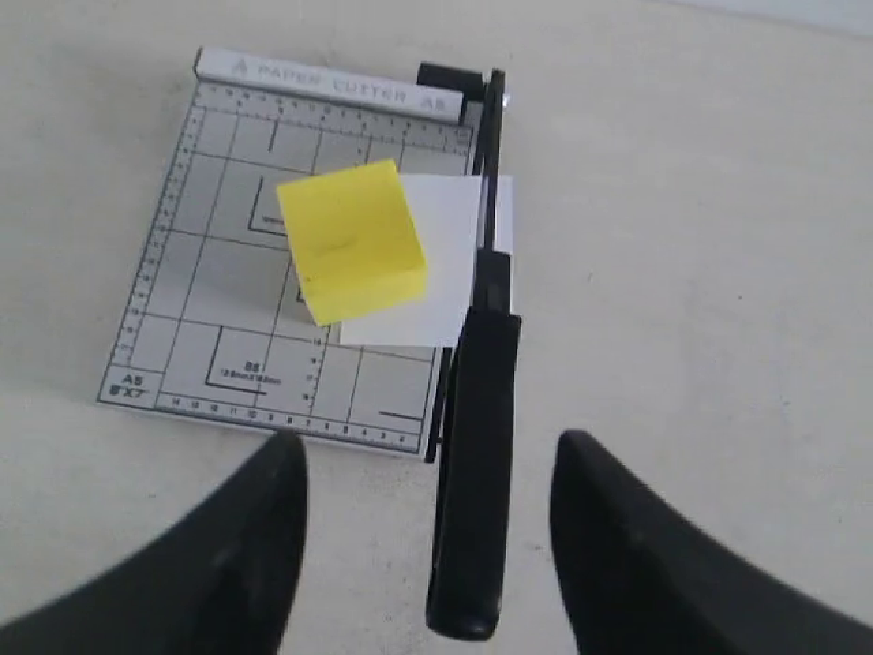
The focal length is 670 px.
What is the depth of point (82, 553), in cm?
36.8
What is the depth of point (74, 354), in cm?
39.8
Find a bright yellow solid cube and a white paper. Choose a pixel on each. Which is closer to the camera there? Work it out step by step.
Bright yellow solid cube: at (356, 246), depth ≈ 32.2 cm
White paper: at (444, 201), depth ≈ 39.6 cm
Comparison: 32.2 < 39.6
Closer: bright yellow solid cube
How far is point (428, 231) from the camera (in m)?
0.390
